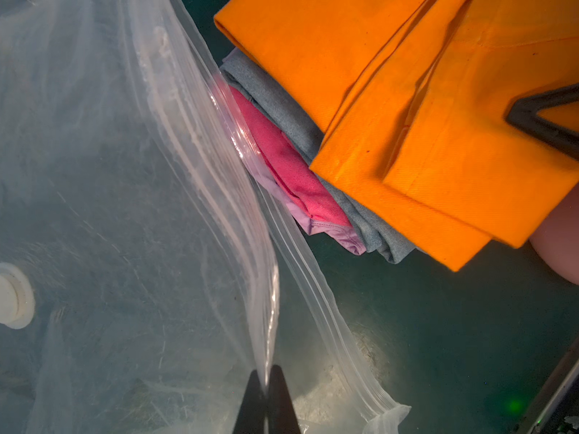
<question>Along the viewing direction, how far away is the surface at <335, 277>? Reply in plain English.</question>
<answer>The estimated depth of the surface at <335, 277> from the camera is 28.5 centimeters.</answer>
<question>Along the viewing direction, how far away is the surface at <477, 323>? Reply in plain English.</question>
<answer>The estimated depth of the surface at <477, 323> from the camera is 31.3 centimeters.</answer>
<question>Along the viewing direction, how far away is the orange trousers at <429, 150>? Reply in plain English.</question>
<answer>The estimated depth of the orange trousers at <429, 150> from the camera is 19.4 centimeters.</answer>
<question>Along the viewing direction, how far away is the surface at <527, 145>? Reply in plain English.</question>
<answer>The estimated depth of the surface at <527, 145> from the camera is 19.7 centimeters.</answer>
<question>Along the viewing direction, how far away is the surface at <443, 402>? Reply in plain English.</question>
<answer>The estimated depth of the surface at <443, 402> from the camera is 28.8 centimeters.</answer>
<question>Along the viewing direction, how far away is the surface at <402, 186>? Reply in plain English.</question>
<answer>The estimated depth of the surface at <402, 186> from the camera is 19.1 centimeters.</answer>
